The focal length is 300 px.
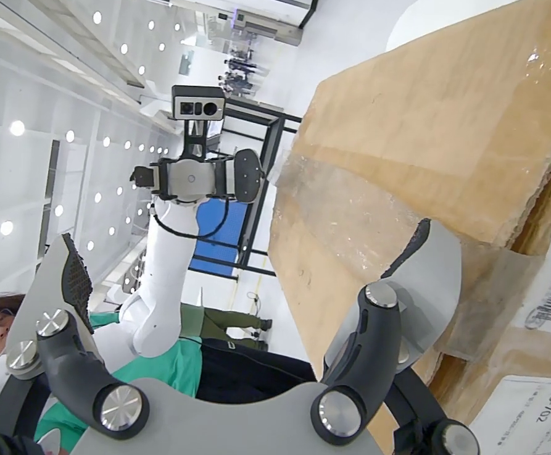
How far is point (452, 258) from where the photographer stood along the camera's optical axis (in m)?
0.087

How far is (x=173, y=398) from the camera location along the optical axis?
0.206 feet

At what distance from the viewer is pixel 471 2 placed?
350 mm

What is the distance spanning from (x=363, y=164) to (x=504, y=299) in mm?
121

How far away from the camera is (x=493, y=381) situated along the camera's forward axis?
4.55 inches

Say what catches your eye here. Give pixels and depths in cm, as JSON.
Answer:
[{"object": "box", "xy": [416, 137], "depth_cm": 15.8}]

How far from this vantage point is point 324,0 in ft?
12.635

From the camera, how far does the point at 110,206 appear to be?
18.376 feet

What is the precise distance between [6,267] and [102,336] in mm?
4871

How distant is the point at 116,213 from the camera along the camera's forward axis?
573.6cm

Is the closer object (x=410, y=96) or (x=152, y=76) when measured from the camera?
(x=410, y=96)

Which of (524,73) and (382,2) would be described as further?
(382,2)

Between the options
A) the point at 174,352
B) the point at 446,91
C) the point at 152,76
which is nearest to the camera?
the point at 446,91

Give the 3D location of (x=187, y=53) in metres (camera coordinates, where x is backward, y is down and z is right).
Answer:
(-5.307, -3.332, -1.730)

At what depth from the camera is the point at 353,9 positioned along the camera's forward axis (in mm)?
2698

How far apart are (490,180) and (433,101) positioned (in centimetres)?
6.4

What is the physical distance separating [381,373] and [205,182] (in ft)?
1.035

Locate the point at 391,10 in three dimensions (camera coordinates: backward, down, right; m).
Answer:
(-1.991, -1.502, 0.808)
